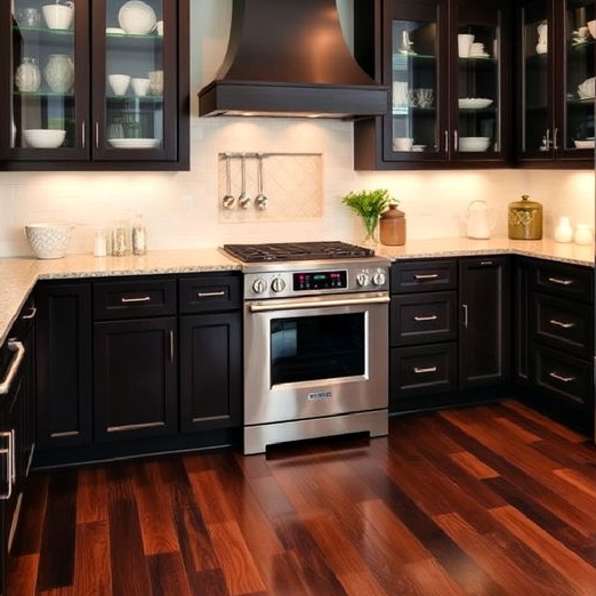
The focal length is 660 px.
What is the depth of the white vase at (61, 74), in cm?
342.8
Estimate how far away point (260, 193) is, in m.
4.051
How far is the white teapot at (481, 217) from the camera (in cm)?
430.9
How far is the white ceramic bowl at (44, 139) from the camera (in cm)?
338.9
